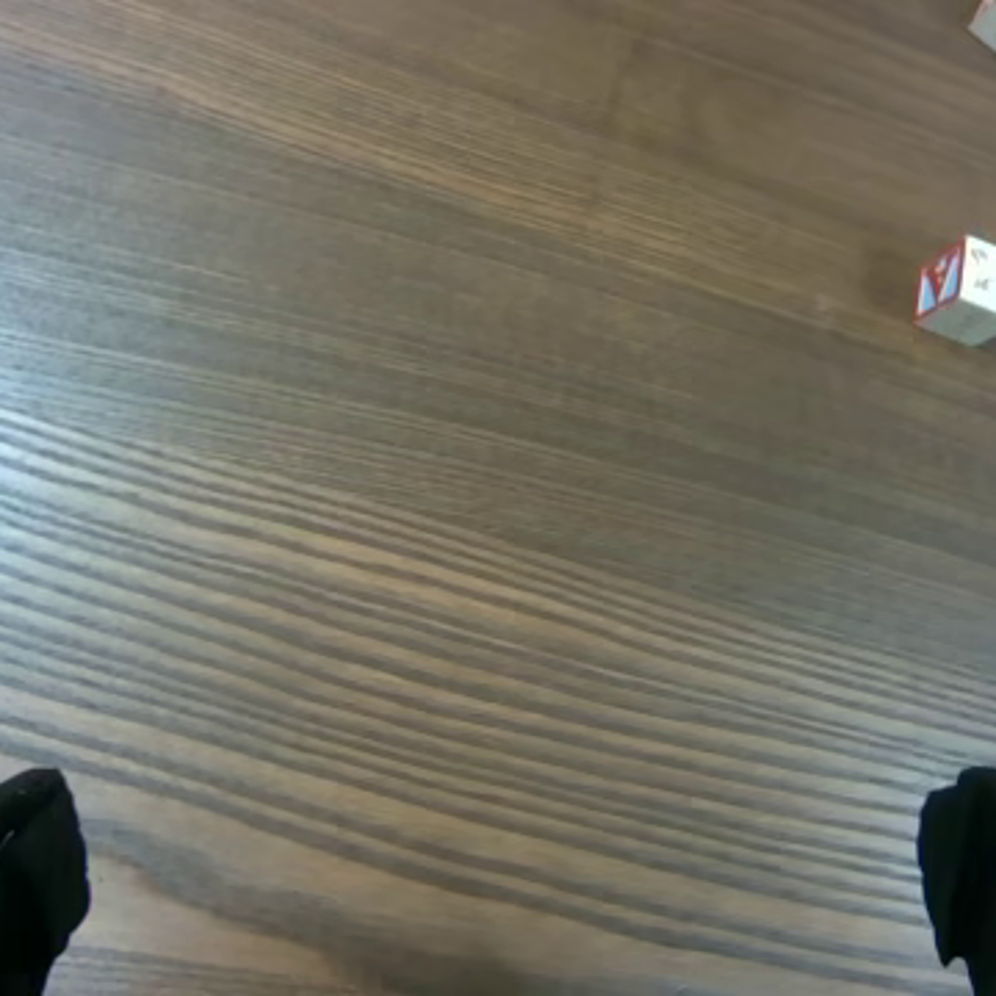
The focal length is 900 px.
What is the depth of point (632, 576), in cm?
32.5
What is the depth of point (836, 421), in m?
0.359
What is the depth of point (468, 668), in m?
0.304
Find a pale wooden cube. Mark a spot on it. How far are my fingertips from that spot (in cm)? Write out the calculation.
Where the fingertips would meet: pixel (507, 817), depth ≈ 9.5 cm
Pale wooden cube: pixel (972, 300), depth ≈ 34.9 cm
Forward = object depth - fingertip depth = 34.9 - 9.5 = 25.4 cm
Right of the fingertips ≈ 17.9 cm
Down from the fingertips ≈ -11.2 cm
Straight-line distance = sqrt(forward^2 + right^2 + down^2) = sqrt(25.4^2 + 17.9^2 + (-11.2)^2) = 33.0 cm
